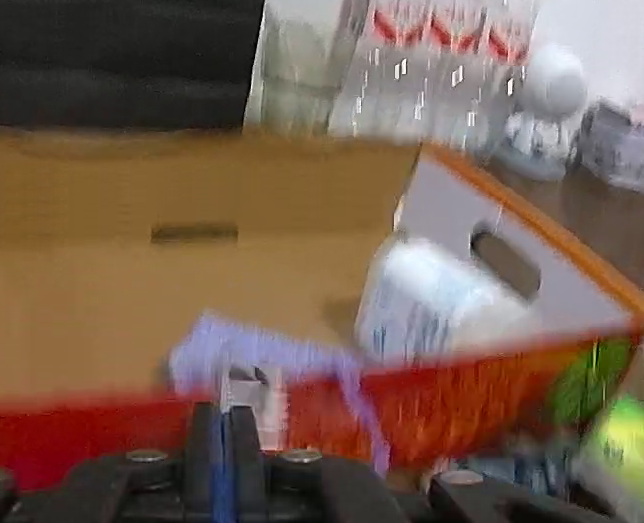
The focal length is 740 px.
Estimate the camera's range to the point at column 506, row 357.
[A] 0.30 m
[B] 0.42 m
A
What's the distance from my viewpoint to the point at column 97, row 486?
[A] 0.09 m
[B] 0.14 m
A
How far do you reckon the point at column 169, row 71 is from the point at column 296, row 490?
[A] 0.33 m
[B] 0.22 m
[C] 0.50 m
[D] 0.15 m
C
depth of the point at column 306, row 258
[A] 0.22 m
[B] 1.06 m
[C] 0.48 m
C
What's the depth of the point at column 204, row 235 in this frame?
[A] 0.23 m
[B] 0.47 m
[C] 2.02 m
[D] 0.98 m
B
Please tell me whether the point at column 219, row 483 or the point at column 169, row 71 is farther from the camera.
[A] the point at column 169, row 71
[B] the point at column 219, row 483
A
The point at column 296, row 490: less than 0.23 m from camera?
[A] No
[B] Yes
B
